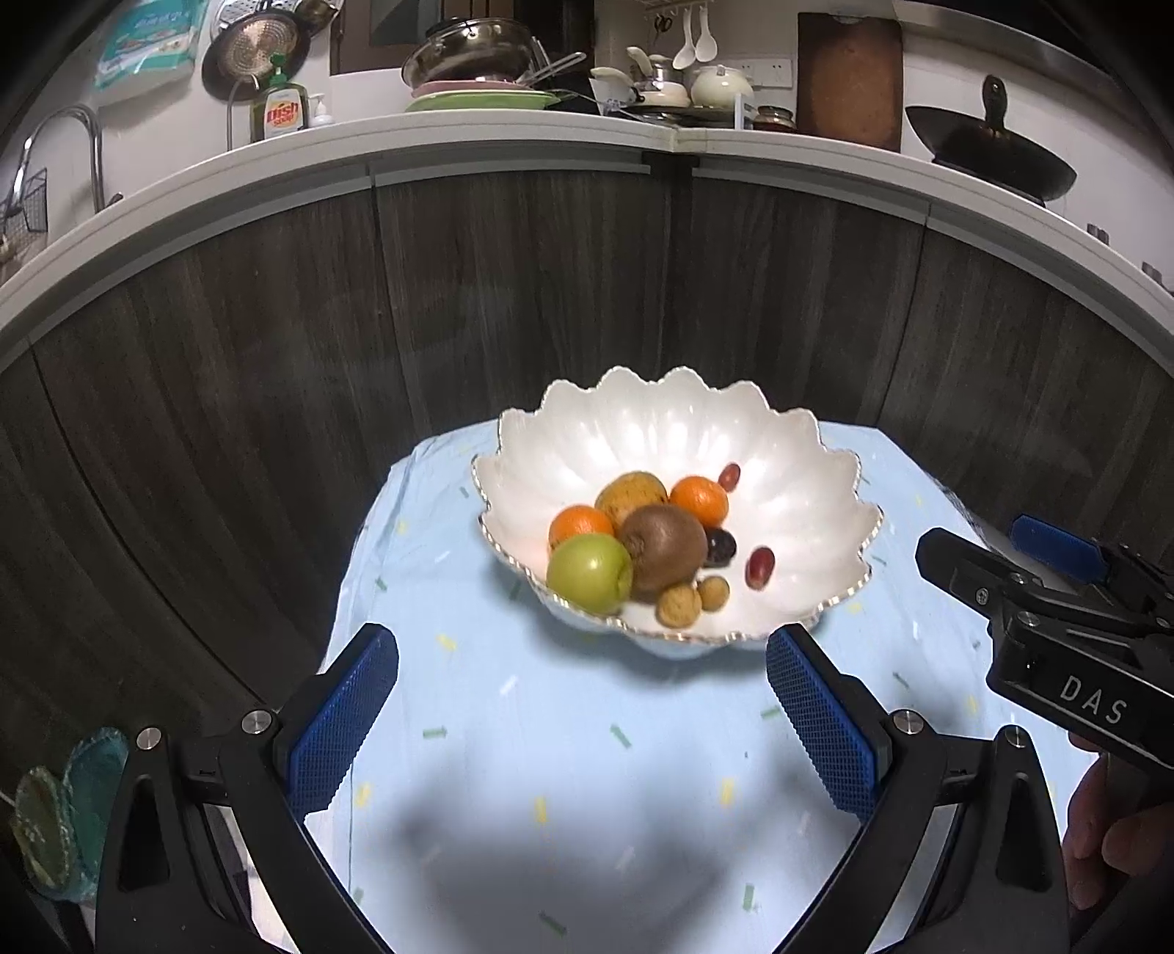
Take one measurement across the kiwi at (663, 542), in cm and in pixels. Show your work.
True span ≈ 4.8 cm
Edge pixels: (653, 504), (674, 583)
Apparent span = √((674 − 653)² + (583 − 504)²) = 82 px
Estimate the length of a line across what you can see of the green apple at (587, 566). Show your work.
True span ≈ 4.7 cm
Edge pixels: (555, 549), (630, 590)
Apparent span = √((630 − 555)² + (590 − 549)²) = 85 px
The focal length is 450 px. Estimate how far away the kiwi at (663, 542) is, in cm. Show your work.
Depth = focal length × true span ÷ apparent span = 450 × 4.8 ÷ 82 = 26.3 cm
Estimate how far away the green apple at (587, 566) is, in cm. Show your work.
Depth = focal length × true span ÷ apparent span = 450 × 4.7 ÷ 85 = 24.9 cm
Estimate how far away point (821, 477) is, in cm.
32.3
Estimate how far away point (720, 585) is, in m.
0.270
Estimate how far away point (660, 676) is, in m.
0.250
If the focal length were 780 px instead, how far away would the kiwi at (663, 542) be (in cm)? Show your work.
Depth = focal length × true span ÷ apparent span = 780 × 4.8 ÷ 82 = 45.7 cm
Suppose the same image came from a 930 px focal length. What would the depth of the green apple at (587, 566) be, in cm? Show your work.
Depth = focal length × true span ÷ apparent span = 930 × 4.7 ÷ 85 = 51.4 cm
